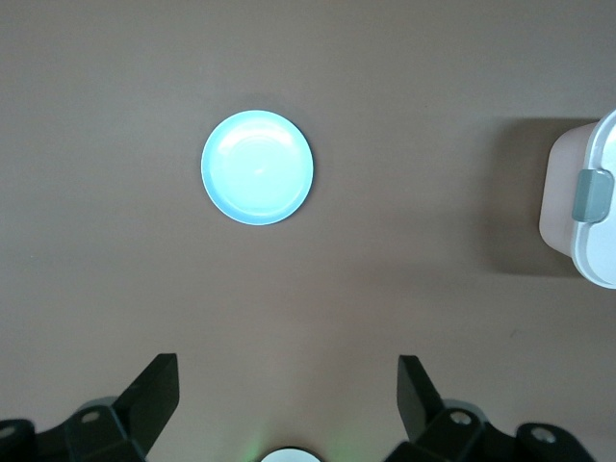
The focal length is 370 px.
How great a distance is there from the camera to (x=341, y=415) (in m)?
0.70

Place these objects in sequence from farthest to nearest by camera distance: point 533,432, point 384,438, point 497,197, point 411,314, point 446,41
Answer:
point 384,438 → point 411,314 → point 497,197 → point 446,41 → point 533,432

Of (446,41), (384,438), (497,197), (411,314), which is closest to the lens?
(446,41)

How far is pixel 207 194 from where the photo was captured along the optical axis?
63.9 centimetres

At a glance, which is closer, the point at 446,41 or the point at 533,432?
the point at 533,432

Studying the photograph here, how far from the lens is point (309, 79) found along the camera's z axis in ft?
1.95

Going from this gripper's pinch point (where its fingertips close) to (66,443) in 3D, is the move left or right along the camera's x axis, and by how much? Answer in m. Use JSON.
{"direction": "left", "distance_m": 0.054}

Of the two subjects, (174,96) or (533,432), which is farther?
(174,96)

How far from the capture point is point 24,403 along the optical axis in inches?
29.11

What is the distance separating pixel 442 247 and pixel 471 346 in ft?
0.62

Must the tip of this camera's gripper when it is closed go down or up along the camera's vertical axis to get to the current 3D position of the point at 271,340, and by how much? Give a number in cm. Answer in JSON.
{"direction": "down", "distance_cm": 13.0}

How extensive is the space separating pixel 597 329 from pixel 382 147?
1.606 feet

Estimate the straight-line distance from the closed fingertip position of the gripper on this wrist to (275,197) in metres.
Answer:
0.48

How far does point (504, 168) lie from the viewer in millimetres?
601

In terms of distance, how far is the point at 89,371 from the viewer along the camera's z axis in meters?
0.72

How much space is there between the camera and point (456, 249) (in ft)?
2.07

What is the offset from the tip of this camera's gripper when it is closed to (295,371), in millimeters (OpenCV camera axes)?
(-19, 190, 527)

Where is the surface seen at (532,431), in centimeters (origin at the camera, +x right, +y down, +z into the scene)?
(5.9, 5.2, 9.8)

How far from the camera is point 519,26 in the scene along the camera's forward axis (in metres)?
0.56

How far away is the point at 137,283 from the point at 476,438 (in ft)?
2.25

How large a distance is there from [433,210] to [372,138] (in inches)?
6.15

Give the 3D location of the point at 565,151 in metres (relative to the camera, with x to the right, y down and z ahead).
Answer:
(0.364, -0.120, 0.529)

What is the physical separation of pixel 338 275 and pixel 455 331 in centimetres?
23.1

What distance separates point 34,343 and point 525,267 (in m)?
0.91

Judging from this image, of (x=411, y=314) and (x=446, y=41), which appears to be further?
(x=411, y=314)

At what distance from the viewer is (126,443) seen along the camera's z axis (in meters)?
0.09

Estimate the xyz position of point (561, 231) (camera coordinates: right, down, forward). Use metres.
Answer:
(0.362, -0.005, 0.534)
